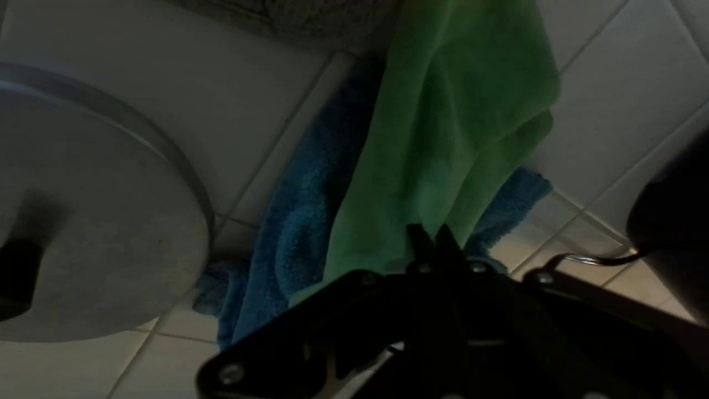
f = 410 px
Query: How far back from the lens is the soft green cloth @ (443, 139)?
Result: ~16.7 centimetres.
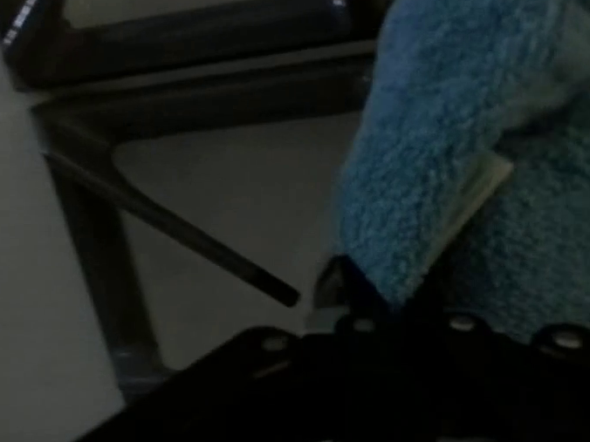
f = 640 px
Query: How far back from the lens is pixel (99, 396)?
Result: ~30.0 centimetres.
